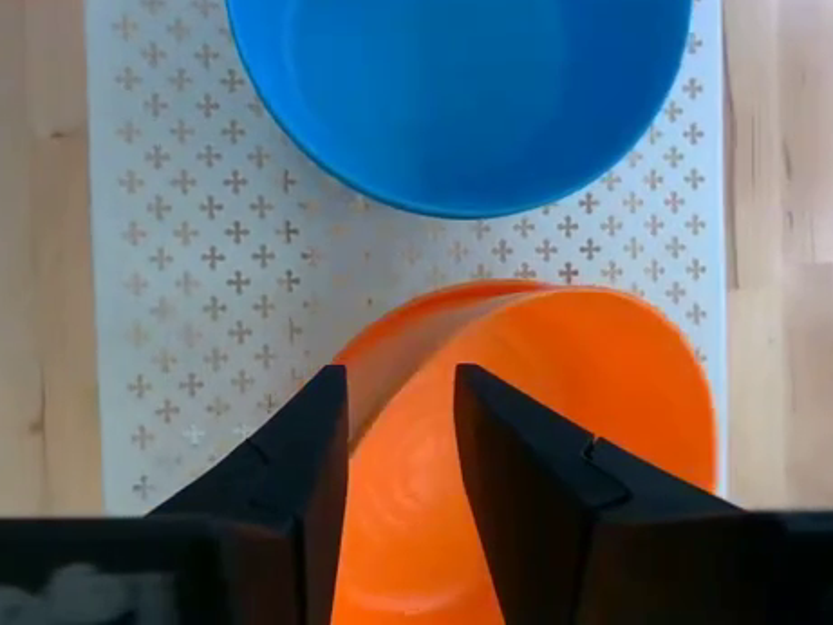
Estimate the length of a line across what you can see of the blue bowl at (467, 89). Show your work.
Real size ≈ 10.4 cm
Opposite edges: (261, 96), (665, 96)
Size in the image = 665 - 261 = 404 px
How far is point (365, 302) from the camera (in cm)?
19.5
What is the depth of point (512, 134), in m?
0.18
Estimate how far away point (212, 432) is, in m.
0.19
